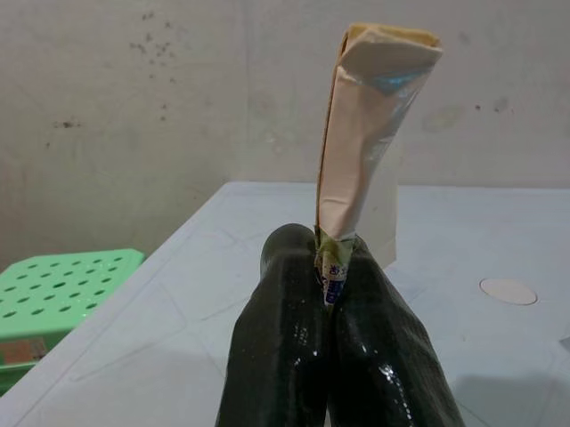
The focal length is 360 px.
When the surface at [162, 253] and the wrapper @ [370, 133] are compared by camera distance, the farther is the surface at [162, 253].
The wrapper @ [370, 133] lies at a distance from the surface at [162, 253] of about 41.5 cm.
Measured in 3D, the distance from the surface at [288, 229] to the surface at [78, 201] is 89.0 cm.
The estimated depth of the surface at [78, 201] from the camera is 83.6 cm.
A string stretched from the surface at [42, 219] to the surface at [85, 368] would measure 76.0 cm.
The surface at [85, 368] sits 24.9 cm from the camera.
